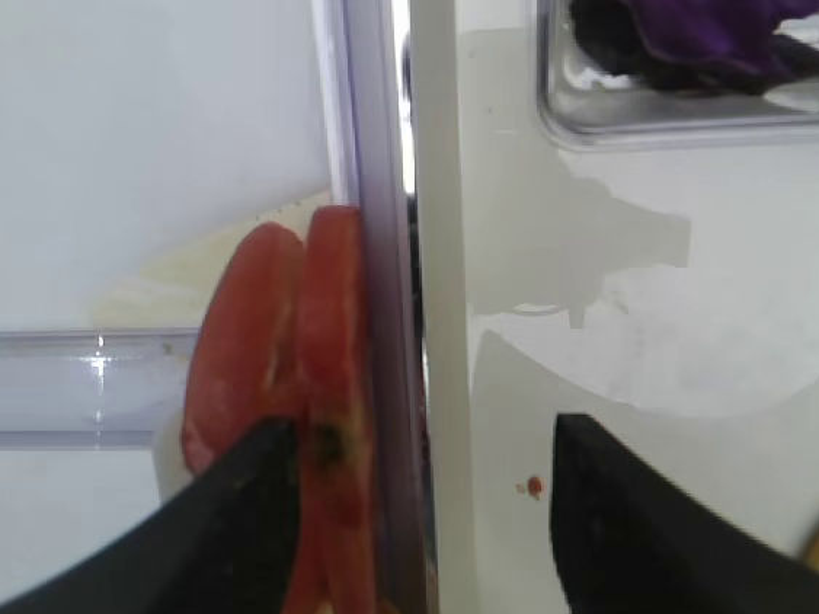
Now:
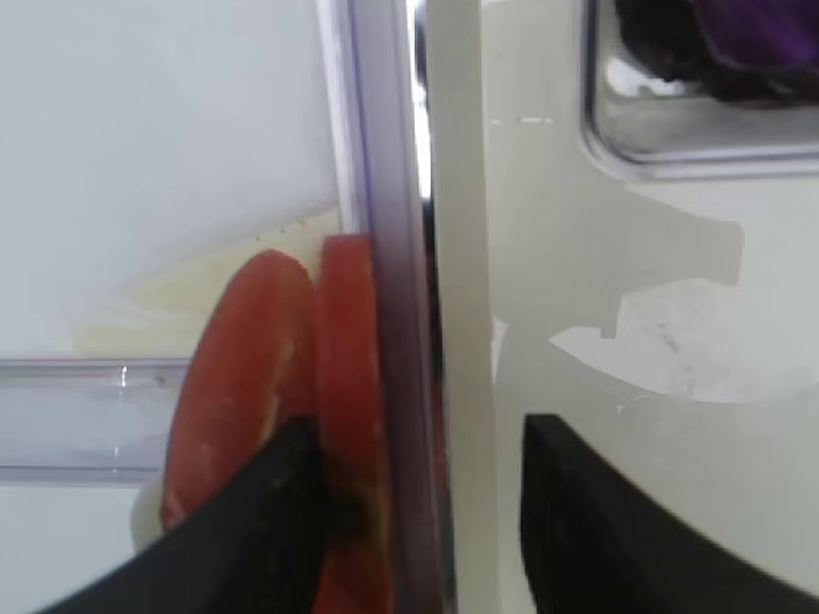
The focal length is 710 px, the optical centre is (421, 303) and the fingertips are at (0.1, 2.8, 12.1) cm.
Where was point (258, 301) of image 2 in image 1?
[260, 265]
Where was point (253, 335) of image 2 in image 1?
[258, 294]
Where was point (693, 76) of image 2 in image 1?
[635, 71]
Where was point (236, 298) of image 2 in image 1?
[247, 260]
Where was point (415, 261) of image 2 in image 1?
[399, 236]
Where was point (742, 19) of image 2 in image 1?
[672, 18]
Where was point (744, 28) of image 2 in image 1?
[673, 26]
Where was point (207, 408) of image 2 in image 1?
[220, 353]
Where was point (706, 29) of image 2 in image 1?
[641, 28]
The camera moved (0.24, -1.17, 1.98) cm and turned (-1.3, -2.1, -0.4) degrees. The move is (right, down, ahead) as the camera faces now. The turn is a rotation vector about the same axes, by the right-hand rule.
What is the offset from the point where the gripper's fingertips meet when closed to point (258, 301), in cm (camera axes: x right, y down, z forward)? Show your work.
In image 1: (260, 265)
Lens distortion: small
With the camera's turn undone = (260, 265) rotated by (1.3, 2.1, 0.4) degrees = (287, 248)
Parallax in y = 248 - 301 = -53 px
Pixels from centre = 248 - 303 = -55 px
Depth = (focal length * move down - pixels from centre * move ahead) / parallax = (710 * (-1.17) - (-55) * 1.98) / (-53) = (-830.7 - (-108.9)) / (-53) = -721.8 / (-53) = 13.6 cm
Right of the camera = (x - centre x) * depth / focal length = (258 - 421) * 13.6 / 710 = -3.1 cm
Down from the camera = (y - centre y) * depth / focal length = (301 - 303) * 13.6 / 710 = 0.0 cm
Offset = (right, down, depth) - fingertips = (-3.1, 0.0, 13.6) - (0.1, 2.8, 12.1) = (-3.2, -2.8, 1.5) cm
Between the fingers? no
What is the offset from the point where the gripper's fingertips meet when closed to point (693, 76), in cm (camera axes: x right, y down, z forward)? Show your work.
In image 1: (635, 71)
Lens distortion: small
With the camera's turn undone = (635, 71) rotated by (1.3, 2.1, 0.4) degrees = (667, 52)
Parallax in x = 667 - 693 = -26 px
Pixels from centre = 667 - 421 = 246 px
Depth = (focal length * move right - pixels from centre * move ahead) / parallax = (710 * 0.24 - 246 * 1.98) / (-26) = (170.4 - 487.08) / (-26) = -316.68 / (-26) = 12.2 cm
Right of the camera = (x - centre x) * depth / focal length = (693 - 421) * 12.2 / 710 = 4.7 cm
Down from the camera = (y - centre y) * depth / focal length = (76 - 303) * 12.2 / 710 = -3.9 cm
Offset = (right, down, depth) - fingertips = (4.7, -3.9, 12.2) - (0.1, 2.8, 12.1) = (4.6, -6.7, 0.1) cm
Between the fingers? no
